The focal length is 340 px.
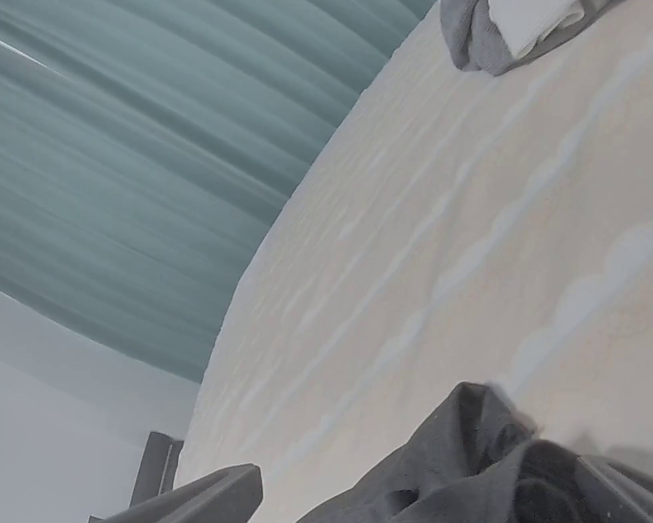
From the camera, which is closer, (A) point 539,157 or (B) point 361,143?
(A) point 539,157

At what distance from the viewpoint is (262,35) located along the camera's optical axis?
1301 millimetres

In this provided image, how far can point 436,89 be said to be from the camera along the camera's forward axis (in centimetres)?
40.7

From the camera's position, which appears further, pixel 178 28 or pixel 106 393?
pixel 106 393

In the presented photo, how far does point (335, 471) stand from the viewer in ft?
0.67

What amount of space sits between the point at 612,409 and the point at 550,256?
7.4cm

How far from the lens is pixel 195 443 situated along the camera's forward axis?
783 mm

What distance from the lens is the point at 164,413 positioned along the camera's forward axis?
7.286 ft

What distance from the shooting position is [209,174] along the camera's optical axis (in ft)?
5.42

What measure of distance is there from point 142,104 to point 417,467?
1.80 m

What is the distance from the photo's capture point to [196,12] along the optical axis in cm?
125.2

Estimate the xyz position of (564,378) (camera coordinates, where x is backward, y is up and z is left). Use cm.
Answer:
(-10.0, -4.2, -8.5)

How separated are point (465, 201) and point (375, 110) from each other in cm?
57.3

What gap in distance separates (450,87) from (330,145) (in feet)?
2.54

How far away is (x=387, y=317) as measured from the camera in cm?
23.9

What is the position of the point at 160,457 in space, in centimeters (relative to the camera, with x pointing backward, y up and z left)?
(-202.0, -122.8, 114.5)

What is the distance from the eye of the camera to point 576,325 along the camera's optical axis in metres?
0.11

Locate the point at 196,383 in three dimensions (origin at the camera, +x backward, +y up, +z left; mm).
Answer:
(-2503, -883, 1003)

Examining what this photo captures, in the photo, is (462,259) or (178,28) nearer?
(462,259)

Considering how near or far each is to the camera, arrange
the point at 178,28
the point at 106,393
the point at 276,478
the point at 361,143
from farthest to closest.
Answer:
the point at 106,393
the point at 178,28
the point at 361,143
the point at 276,478

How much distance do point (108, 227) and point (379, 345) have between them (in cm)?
205.8

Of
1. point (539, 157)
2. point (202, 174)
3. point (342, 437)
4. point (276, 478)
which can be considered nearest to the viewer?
point (539, 157)

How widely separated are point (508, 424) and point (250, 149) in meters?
1.63
